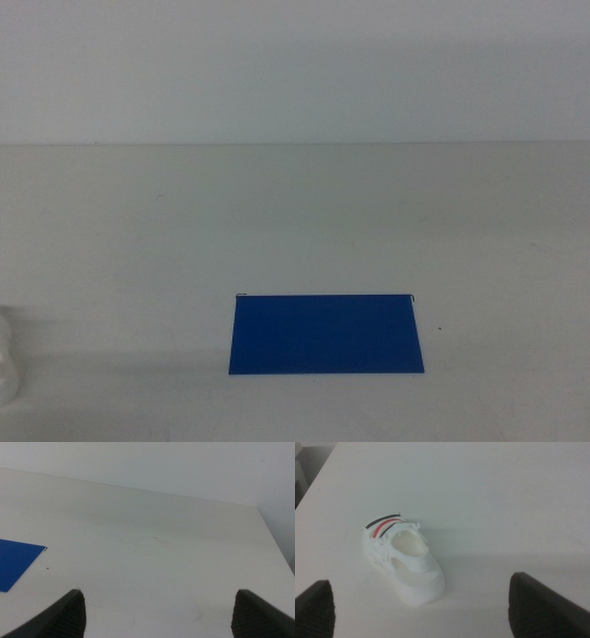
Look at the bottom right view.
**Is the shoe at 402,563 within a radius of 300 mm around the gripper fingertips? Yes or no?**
Yes

